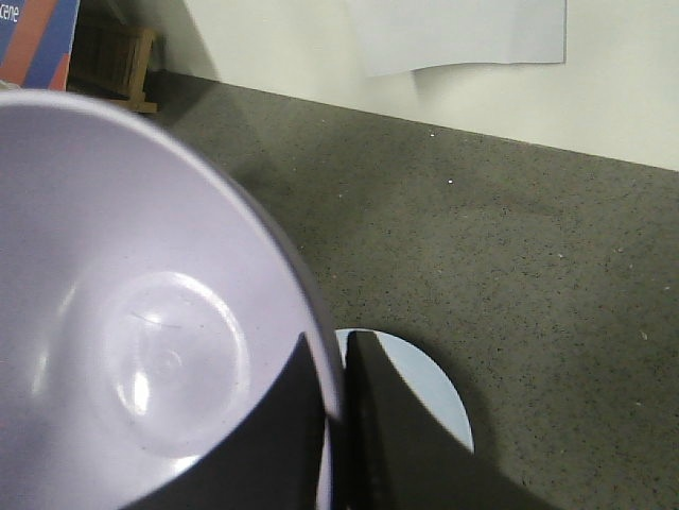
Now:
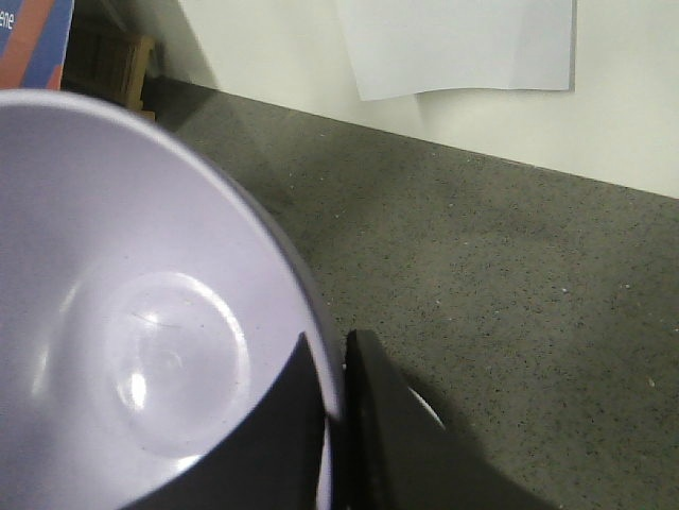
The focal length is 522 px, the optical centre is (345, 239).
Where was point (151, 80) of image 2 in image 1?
[152, 73]
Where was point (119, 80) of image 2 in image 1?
[121, 73]
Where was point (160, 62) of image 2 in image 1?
[161, 55]
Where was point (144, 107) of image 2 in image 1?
[147, 99]
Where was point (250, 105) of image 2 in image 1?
[251, 95]
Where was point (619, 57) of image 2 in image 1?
[608, 32]
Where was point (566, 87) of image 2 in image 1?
[559, 60]
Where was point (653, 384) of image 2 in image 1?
[645, 337]
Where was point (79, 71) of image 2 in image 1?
[81, 66]
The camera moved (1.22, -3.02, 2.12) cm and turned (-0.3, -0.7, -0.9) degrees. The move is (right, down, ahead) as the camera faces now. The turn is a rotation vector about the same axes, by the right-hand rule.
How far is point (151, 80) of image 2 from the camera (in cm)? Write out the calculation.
Match in image 1: (152, 73)
Lens distortion: small
Corrected for the turn = (152, 73) rotated by (0.3, 0.7, 0.9) degrees = (162, 68)
Shift in y = 68 - 80 = -12 px
Pixels from centre = 68 - 239 = -171 px
Depth = (focal length * move down - pixels from centre * move ahead) / shift = (522 * (-3.02) - (-171) * 2.12) / (-12) = (-1576.44 - (-362.52)) / (-12) = -1213.92 / (-12) = 101.2 cm
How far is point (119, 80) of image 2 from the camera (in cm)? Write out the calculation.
Match in image 1: (121, 73)
Lens distortion: small
Corrected for the turn = (121, 73) rotated by (0.3, 0.7, 0.9) degrees = (131, 67)
Shift in y = 67 - 80 = -13 px
Pixels from centre = 67 - 239 = -172 px
Depth = (focal length * move down - pixels from centre * move ahead) / shift = (522 * (-3.02) - (-172) * 2.12) / (-13) = (-1576.44 - (-364.64)) / (-13) = -1211.8 / (-13) = 93.2 cm
